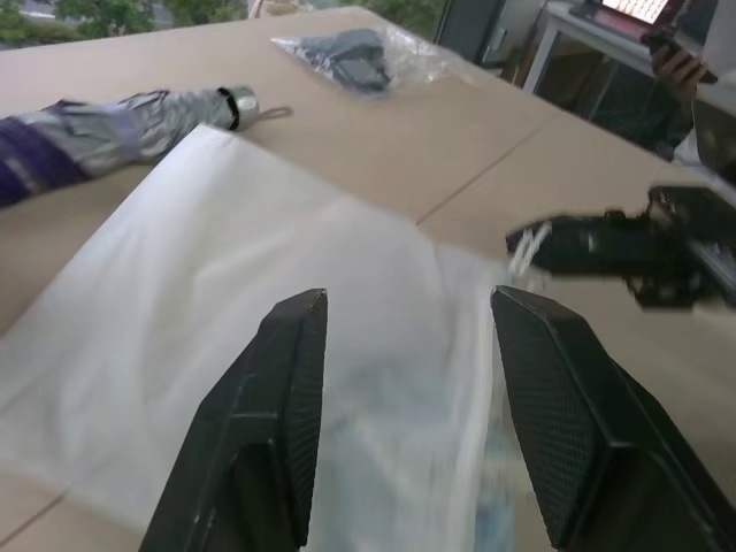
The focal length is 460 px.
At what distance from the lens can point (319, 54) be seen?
54.7 cm

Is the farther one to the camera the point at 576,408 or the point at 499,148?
the point at 499,148

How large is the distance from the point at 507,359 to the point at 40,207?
0.304 m

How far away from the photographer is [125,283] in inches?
9.83

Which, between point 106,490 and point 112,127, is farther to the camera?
point 112,127

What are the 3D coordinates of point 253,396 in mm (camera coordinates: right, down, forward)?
(-16, 17, 65)

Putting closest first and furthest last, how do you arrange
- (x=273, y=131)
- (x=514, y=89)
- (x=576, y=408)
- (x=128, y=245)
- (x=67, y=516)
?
(x=576, y=408) → (x=67, y=516) → (x=128, y=245) → (x=273, y=131) → (x=514, y=89)

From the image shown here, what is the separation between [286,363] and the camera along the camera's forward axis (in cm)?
6.9

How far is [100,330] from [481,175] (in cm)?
35.9

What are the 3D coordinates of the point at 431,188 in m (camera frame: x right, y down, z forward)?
(0.057, -0.081, 0.410)

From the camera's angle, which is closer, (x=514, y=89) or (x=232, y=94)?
(x=232, y=94)

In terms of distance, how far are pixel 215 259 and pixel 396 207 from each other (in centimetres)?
15.8

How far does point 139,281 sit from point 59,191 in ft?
0.336

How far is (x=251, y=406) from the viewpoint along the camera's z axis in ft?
0.208

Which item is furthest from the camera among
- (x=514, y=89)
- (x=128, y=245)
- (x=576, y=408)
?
(x=514, y=89)

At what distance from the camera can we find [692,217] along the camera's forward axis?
0.193 meters

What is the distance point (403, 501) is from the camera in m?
0.199

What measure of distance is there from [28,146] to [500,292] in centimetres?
29.1

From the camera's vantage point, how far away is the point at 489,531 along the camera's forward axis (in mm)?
198

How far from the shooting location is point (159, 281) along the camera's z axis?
0.254 m

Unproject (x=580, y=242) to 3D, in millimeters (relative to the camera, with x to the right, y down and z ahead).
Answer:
(94, -16, 201)

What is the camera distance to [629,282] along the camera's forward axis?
206 millimetres

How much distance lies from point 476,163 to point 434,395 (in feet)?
0.983
